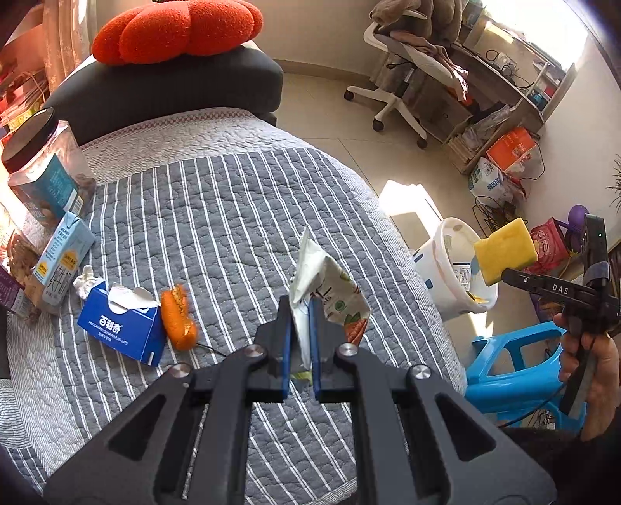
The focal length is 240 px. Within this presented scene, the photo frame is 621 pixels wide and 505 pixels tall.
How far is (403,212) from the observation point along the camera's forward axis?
85.4 centimetres

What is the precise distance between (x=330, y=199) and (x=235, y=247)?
16.1 centimetres

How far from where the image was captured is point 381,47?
32.17 inches

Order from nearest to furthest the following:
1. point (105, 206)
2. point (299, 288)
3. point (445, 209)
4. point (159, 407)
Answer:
point (159, 407) → point (299, 288) → point (105, 206) → point (445, 209)

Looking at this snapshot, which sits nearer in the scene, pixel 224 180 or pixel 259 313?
pixel 259 313

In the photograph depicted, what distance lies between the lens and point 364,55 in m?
1.222

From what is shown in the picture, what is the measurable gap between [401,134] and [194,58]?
1218 mm

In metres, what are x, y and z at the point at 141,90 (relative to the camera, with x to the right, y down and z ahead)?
(-0.285, -0.280, 0.288)

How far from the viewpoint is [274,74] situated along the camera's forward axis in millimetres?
384

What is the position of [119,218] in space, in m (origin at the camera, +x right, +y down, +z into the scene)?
(-0.232, -0.036, 0.243)

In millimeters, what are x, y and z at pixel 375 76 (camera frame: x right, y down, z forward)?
(520, -1180, 1294)

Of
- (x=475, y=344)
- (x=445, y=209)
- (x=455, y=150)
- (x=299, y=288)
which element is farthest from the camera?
(x=455, y=150)

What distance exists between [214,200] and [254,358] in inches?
10.48

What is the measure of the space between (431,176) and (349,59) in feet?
3.280

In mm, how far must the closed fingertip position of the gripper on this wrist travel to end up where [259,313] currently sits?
132

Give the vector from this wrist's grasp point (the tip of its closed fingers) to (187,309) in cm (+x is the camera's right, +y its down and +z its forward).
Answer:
(-11.5, 2.9, 8.9)

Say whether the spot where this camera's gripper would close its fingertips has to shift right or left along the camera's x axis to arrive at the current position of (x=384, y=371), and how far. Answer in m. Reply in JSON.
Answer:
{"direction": "right", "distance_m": 0.027}

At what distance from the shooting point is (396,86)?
1.164m

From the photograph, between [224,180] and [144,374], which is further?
[224,180]

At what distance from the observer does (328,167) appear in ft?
1.282

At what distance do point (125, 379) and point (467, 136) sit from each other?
1.653 metres

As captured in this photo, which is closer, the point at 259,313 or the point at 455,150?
the point at 259,313

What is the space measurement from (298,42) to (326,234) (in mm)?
1447

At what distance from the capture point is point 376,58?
1245mm

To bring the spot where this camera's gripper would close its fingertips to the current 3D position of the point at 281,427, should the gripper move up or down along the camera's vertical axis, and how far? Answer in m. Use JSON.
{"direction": "down", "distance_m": 0.149}

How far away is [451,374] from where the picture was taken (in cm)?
26.5

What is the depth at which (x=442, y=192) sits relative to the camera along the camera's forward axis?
1.001 metres
